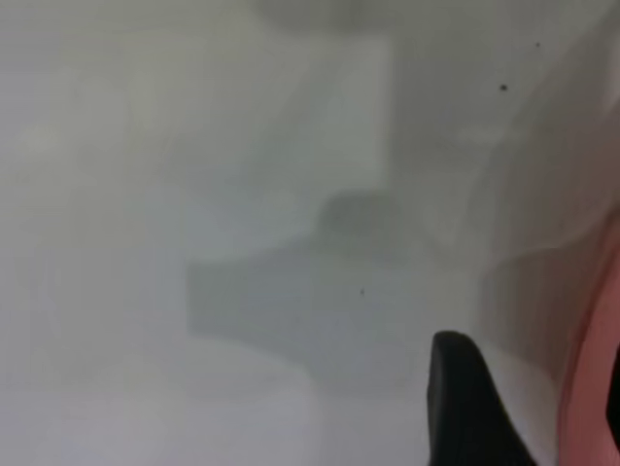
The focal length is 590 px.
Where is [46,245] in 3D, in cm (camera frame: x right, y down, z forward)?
(-7.0, 0.3, 15.9)

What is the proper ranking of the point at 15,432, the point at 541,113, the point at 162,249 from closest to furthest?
the point at 541,113, the point at 162,249, the point at 15,432

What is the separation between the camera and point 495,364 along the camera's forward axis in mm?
155

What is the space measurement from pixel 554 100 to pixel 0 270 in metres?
0.147

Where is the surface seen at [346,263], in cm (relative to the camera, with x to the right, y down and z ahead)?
(0.9, 0.8, 15.1)

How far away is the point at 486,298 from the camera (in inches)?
5.90

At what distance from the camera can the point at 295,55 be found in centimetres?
13.8

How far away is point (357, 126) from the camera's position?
0.464 ft

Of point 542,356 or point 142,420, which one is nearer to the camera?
point 542,356

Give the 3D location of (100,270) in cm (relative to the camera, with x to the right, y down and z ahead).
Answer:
(-5.6, 1.0, 16.0)

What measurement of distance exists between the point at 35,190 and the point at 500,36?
0.391ft

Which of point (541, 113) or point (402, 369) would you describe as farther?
point (402, 369)

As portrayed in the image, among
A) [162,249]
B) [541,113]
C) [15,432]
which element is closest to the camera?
[541,113]

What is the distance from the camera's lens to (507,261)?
0.146 meters

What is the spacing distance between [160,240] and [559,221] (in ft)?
0.325

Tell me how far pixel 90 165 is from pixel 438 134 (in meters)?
0.086

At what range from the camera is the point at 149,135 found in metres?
0.148

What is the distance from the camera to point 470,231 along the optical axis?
14.5 cm

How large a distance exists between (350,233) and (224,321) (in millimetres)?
42

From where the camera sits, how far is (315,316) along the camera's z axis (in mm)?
157

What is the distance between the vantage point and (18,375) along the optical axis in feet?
0.565

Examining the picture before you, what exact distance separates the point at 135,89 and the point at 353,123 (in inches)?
2.08

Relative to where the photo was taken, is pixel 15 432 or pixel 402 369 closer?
pixel 402 369
